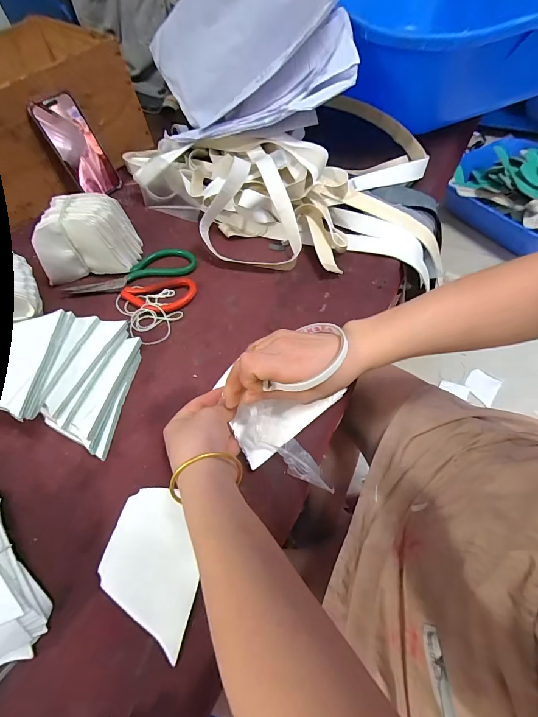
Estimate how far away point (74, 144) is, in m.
0.56
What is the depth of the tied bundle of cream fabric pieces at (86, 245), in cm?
47.9
